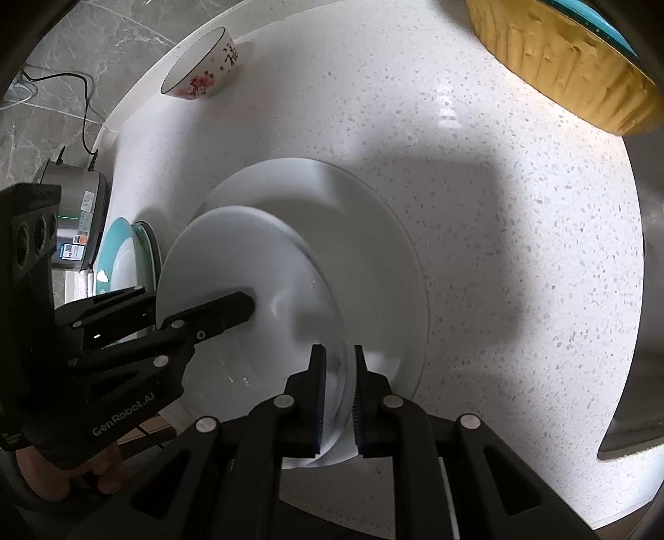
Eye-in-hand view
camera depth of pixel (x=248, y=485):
0.041 m
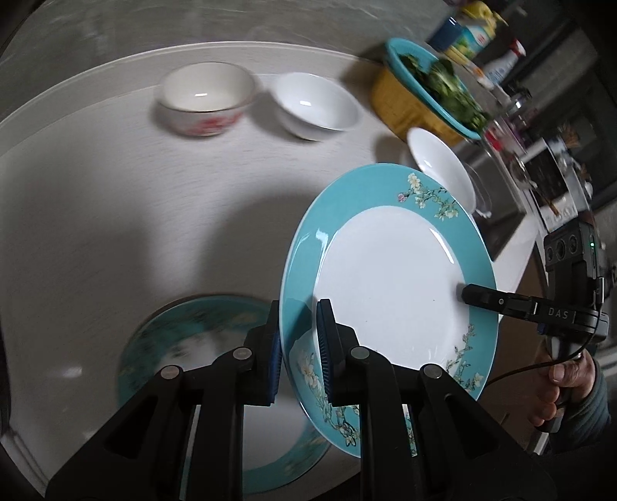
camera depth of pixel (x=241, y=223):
0.255 m
